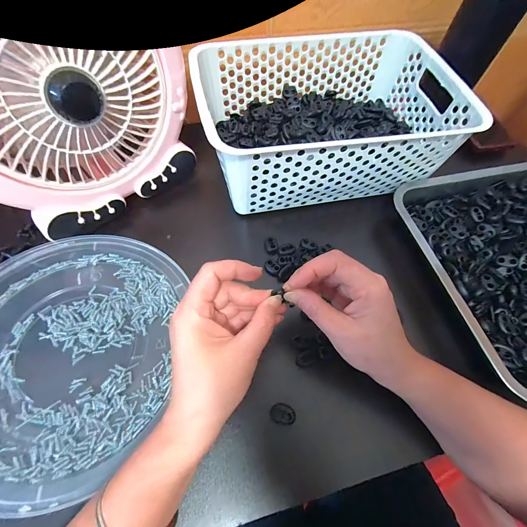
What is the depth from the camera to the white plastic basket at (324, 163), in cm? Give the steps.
Opposite edges: (205, 136), (478, 96)
Actual span parallel to the image plane ≈ 37.0 cm
Span in pixels = sqrt((478 - 205)^2 + (136 - 96)^2) = 276 px
Focal length ≈ 270 px
Distance = focal length * actual span / span in pixels = 270 * 37.0 / 276 = 36.2 cm
